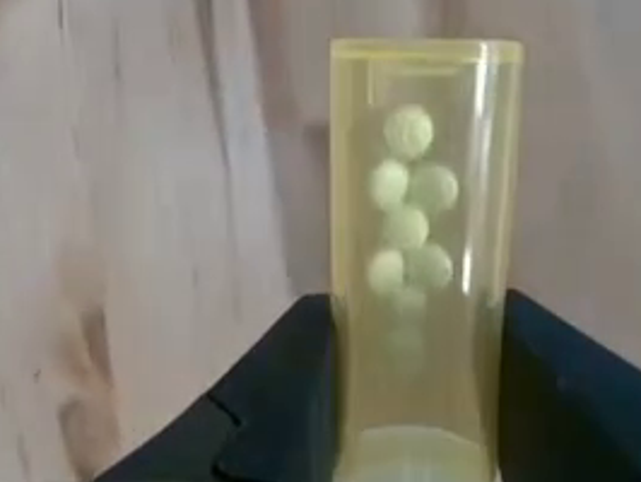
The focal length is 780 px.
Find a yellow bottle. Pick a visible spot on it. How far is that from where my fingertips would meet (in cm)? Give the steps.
Where the fingertips would meet: at (418, 325), depth: about 10.9 cm
Yellow bottle: at (425, 92), depth: about 9.8 cm
Ahead = object depth - fingertip depth = 9.8 - 10.9 = -1.1 cm
Right of the fingertips: about 0.0 cm
Down from the fingertips: about -3.1 cm
Distance = sqrt(ahead^2 + right^2 + down^2) = sqrt((-1.1)^2 + 0.0^2 + (-3.1)^2) = 3.3 cm
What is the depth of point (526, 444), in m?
0.081
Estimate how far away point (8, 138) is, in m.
0.187
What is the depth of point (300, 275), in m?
0.191
